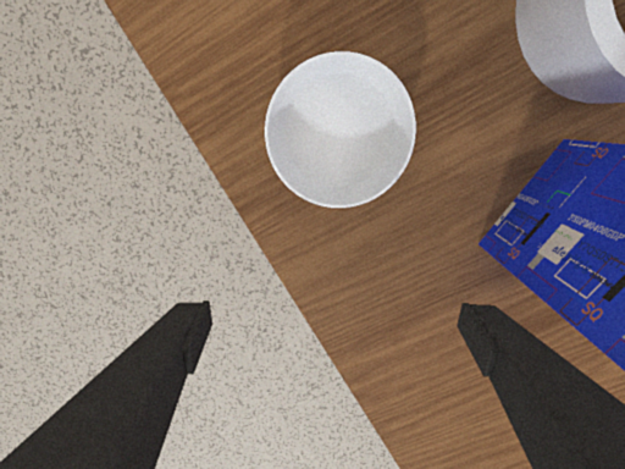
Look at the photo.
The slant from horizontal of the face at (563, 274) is 90 degrees.
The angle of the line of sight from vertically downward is 18 degrees.
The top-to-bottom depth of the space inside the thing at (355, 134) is 1.9 centimetres.
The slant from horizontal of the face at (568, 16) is 90 degrees.
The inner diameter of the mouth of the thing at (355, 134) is 6.6 centimetres.
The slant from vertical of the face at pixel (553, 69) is 0 degrees.
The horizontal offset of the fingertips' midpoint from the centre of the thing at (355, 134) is 4.8 centimetres.
